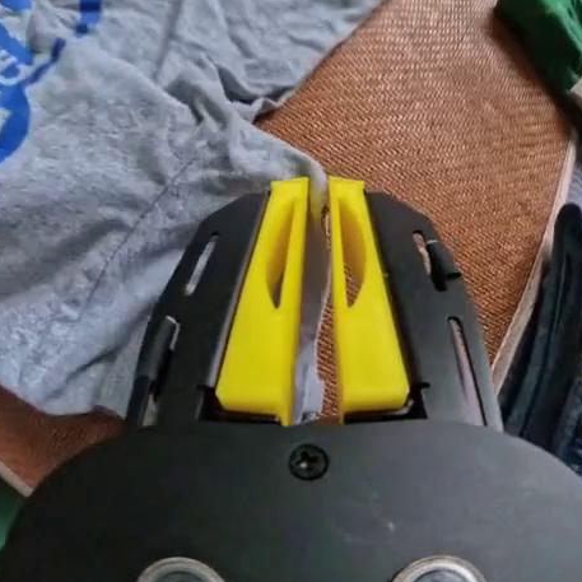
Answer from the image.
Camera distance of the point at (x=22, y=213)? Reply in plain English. The image puts the point at (x=22, y=213) at a depth of 188mm.
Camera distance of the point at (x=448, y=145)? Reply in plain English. The image puts the point at (x=448, y=145) at a depth of 243mm.
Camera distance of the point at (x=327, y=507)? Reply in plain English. The image puts the point at (x=327, y=507) at a depth of 50mm.
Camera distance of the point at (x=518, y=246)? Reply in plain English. The image puts the point at (x=518, y=246) at a depth of 249mm.
